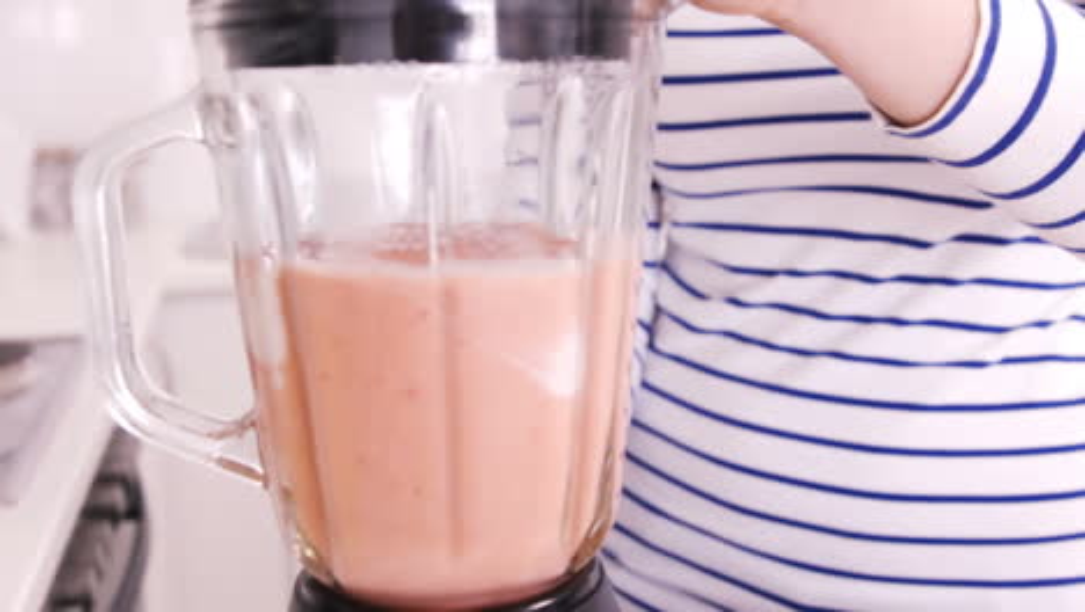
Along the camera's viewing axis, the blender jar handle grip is 23.8 inches out.
